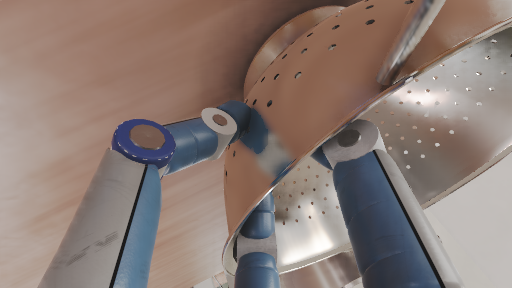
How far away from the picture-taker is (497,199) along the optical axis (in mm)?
1451

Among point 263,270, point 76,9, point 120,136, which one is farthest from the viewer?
point 76,9

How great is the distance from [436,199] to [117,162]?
282mm

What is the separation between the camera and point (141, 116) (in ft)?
0.67

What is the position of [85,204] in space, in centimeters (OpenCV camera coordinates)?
(-3.9, 1.4, 6.1)

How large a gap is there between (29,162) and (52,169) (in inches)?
0.64

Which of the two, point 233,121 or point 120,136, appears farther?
point 233,121

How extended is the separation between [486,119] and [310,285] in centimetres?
28.0

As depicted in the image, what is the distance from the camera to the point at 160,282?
0.52 metres

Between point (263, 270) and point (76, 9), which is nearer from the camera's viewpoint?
point (263, 270)

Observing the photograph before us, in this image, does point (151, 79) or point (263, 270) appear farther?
point (151, 79)

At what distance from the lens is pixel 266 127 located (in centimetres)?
11.0

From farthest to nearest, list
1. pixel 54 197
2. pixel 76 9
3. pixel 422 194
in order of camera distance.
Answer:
pixel 422 194
pixel 54 197
pixel 76 9

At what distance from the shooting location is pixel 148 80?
0.606ft

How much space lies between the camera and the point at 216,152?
10.9cm

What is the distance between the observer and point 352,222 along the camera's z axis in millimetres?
65

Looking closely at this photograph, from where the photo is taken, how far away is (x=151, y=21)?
0.514ft

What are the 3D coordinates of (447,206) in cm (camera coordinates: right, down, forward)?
(108.2, 35.3, 148.5)

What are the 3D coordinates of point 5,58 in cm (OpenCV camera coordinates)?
(-13.6, -4.6, 14.2)

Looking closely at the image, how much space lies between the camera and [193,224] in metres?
0.38

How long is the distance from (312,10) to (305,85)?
0.371ft

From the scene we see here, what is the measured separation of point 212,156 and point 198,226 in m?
0.31

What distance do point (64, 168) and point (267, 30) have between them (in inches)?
7.67
